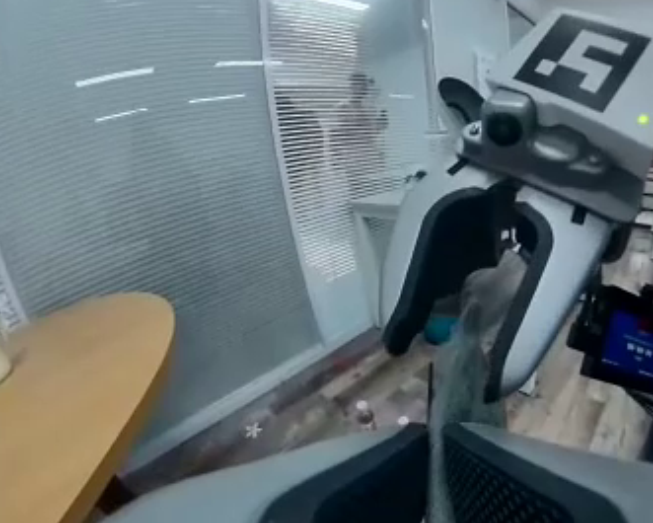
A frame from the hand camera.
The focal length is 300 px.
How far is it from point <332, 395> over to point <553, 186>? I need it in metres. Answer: Approximately 1.390 m
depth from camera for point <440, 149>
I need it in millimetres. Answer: Approximately 1350 mm
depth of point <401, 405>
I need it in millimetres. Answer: Approximately 1154 mm
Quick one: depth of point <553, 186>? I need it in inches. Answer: Approximately 4.4 in
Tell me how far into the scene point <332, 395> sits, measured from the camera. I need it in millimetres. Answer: Approximately 1333 mm
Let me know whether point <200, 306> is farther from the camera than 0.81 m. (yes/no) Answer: Yes
